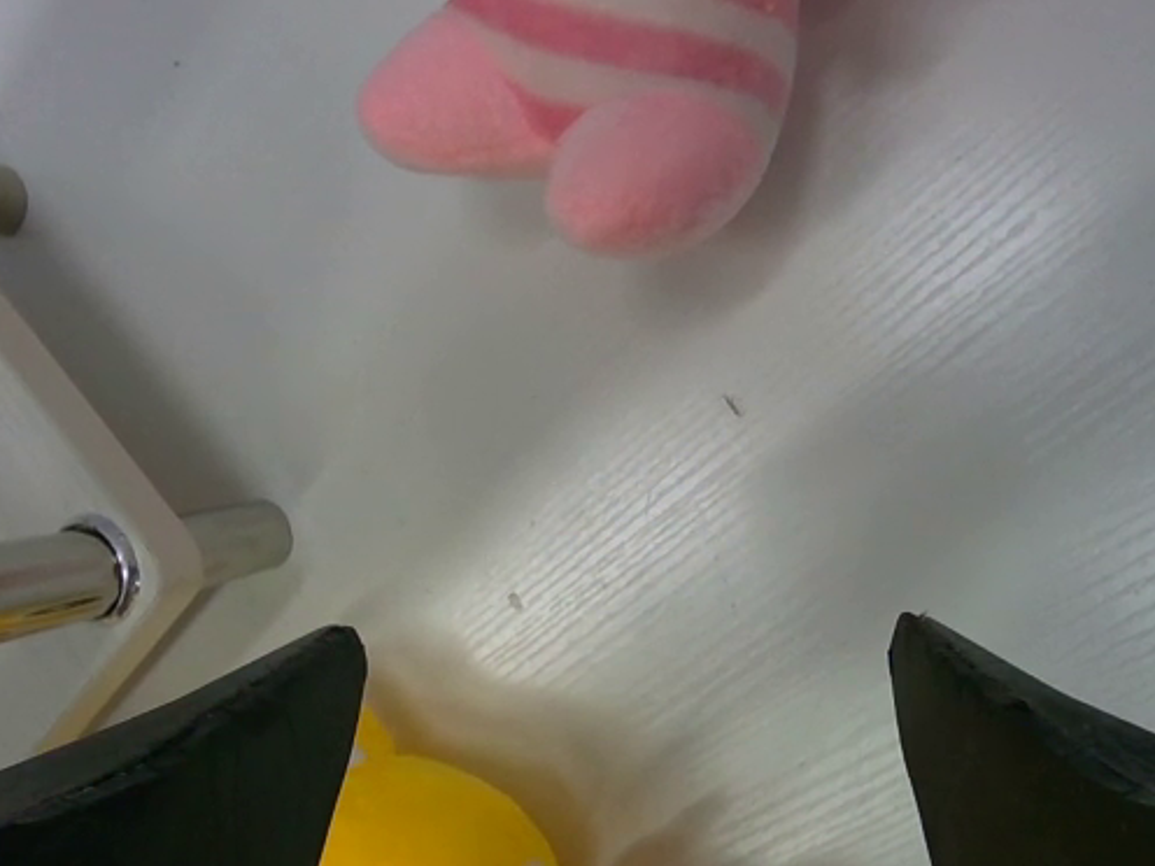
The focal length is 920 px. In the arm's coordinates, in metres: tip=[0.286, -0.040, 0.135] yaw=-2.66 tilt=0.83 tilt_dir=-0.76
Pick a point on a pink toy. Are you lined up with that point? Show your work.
Pink toy: pixel (629, 80)
Where the gripper would land if it went straight down: (780, 551)
Gap right in the picture ≈ -0.016 m
Gap up in the picture ≈ 0.105 m
Picture right, in the arm's axes = (cos(yaw), sin(yaw)) = (cos(-2.66), sin(-2.66)) = (-0.886, -0.463)
Picture up, in the arm's axes = (-sin(yaw), cos(yaw)) = (0.463, -0.886)
Move = gap right × picture right + gap up × picture up = -0.016 × (-0.886, -0.463) + 0.105 × (0.463, -0.886) = (0.063, -0.086) m
New position = tip + move = (0.286, -0.040) + (0.063, -0.086) = (0.349, -0.126) m
Length of the move = √(0.063² + (-0.086)²) = 0.107 m
Lined up (within 0.02 m)? 0.107 ≥ 0.02, so no
